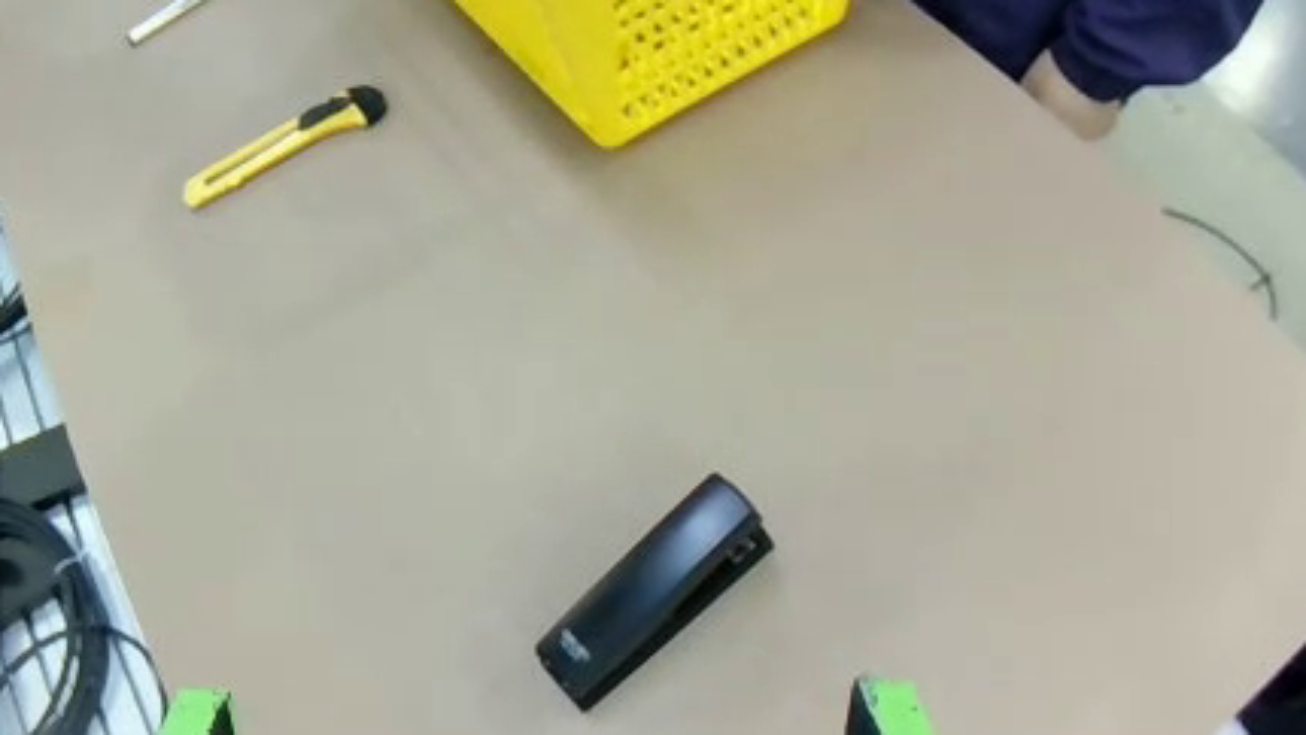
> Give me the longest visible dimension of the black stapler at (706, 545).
0.112 metres
